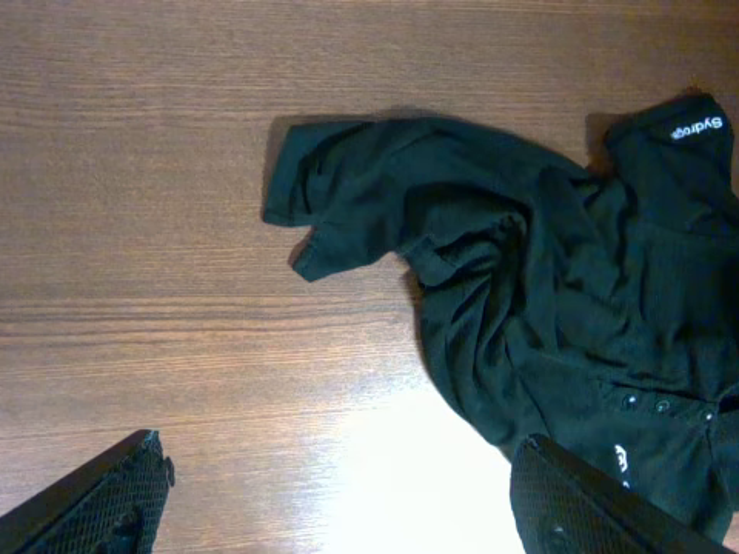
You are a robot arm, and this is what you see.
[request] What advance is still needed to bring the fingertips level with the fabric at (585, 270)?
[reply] ~34.4cm
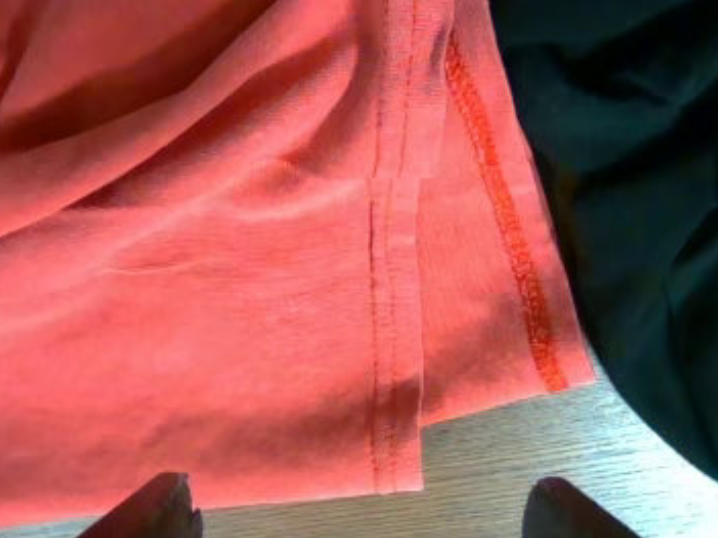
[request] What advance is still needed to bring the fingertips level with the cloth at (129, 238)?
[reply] ~9.6cm
